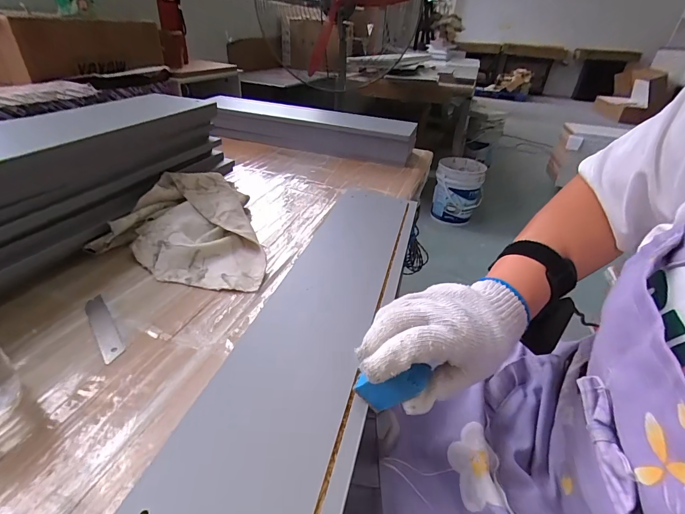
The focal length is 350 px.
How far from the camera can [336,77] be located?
2.239 meters

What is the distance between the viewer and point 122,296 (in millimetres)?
377

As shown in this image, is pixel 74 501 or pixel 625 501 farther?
pixel 74 501

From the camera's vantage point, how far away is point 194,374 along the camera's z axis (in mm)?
304

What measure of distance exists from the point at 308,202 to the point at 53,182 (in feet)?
1.146

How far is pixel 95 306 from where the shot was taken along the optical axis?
1.184 ft

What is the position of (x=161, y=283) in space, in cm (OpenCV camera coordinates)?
(-21.1, 3.0, 40.0)

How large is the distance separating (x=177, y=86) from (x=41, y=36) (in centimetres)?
45.1

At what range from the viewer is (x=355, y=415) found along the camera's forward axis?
265 mm

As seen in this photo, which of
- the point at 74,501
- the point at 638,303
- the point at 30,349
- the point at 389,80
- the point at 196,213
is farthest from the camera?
the point at 389,80

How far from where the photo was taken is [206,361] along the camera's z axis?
12.44 inches

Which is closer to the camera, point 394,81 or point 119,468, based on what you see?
point 119,468

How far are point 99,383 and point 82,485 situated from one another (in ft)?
0.281

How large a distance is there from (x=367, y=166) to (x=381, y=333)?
24.90 inches

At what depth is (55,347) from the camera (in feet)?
1.025

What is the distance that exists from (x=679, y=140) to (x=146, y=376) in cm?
45.1

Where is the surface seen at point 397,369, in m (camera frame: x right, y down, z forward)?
(0.037, 0.076, 0.234)

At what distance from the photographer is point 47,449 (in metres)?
0.242

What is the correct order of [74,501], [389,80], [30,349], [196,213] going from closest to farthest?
[74,501]
[30,349]
[196,213]
[389,80]

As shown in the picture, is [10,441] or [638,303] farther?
[10,441]

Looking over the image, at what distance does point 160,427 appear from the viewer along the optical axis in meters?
0.261

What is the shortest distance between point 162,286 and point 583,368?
1.499 feet

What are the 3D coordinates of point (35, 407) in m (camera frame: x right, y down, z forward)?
(-0.239, 0.117, 0.267)
